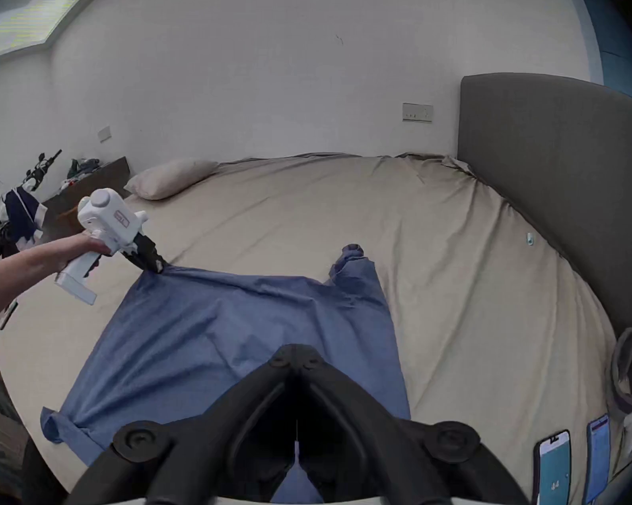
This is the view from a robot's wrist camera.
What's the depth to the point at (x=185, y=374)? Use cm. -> ~25.2 centimetres
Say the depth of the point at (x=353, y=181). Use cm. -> ~82.3 centimetres
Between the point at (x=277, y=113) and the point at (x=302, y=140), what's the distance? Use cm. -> ~20.5 centimetres
